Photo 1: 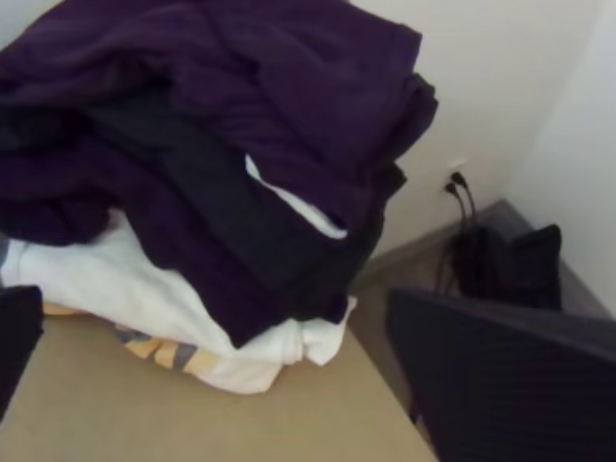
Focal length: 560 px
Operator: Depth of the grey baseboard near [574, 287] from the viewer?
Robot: About 1.6 m.
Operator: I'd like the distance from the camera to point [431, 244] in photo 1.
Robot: About 1.6 m.
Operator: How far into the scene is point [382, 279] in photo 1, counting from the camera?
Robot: About 1.6 m.
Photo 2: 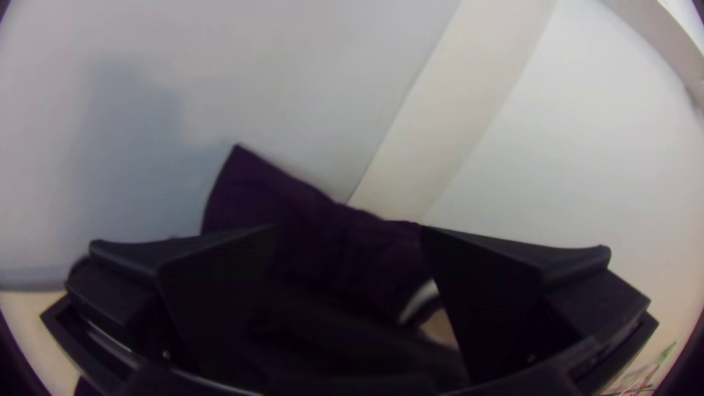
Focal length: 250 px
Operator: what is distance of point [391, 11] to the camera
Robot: About 0.3 m.
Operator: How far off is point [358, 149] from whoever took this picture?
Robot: About 0.4 m.
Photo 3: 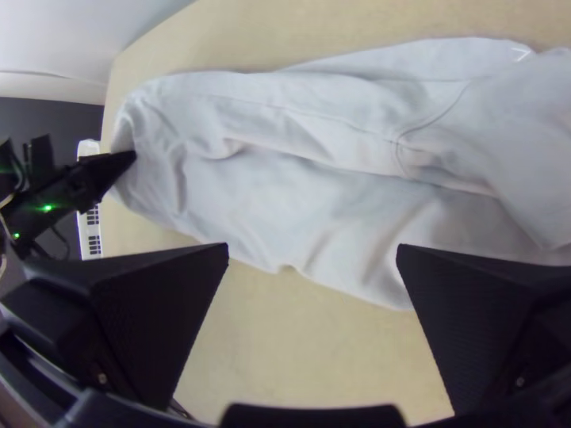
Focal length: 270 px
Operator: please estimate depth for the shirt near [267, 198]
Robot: About 0.2 m.
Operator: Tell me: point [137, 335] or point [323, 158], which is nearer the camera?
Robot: Point [137, 335].
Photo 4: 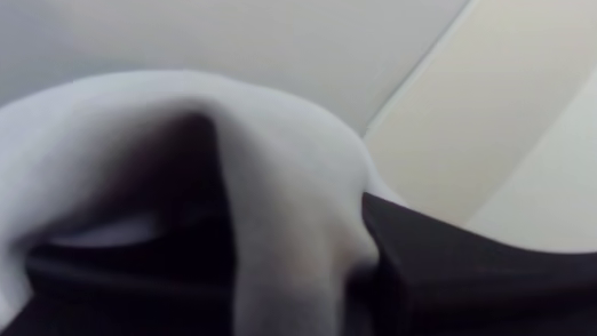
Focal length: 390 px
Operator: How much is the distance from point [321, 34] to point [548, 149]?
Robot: About 1.1 m.
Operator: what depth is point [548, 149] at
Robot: About 1.1 m.
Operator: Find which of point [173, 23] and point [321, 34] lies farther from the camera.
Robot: Point [321, 34].
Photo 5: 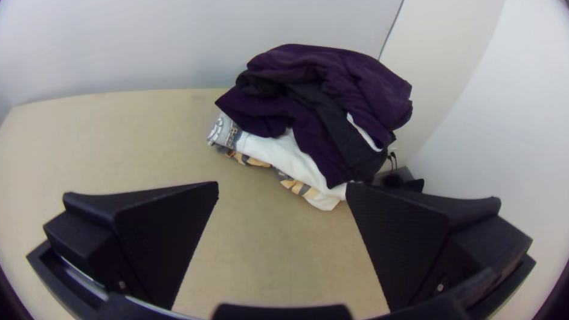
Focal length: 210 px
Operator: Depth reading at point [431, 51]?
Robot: About 0.6 m.
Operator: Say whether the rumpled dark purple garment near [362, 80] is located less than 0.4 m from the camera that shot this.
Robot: Yep.
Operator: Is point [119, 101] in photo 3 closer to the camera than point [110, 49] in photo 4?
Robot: Nope.
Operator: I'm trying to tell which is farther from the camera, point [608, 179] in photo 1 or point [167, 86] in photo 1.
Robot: Point [608, 179] in photo 1.
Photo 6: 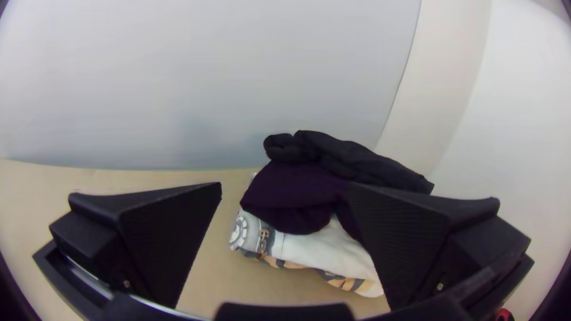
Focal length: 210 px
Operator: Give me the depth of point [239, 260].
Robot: About 0.3 m.
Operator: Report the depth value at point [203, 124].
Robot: About 0.4 m.
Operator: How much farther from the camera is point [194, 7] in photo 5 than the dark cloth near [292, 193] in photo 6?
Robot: 0.1 m.
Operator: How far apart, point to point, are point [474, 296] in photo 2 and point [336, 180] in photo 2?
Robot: About 0.4 m.
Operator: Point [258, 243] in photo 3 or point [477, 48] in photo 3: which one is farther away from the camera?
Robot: Point [258, 243] in photo 3.
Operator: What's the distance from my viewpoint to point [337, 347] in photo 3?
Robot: About 0.2 m.
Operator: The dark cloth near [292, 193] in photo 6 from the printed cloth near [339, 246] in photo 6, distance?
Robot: About 0.1 m.
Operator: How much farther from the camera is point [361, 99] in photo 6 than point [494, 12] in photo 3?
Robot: 0.5 m.
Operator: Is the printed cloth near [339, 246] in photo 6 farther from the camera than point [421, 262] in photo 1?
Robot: Nope.
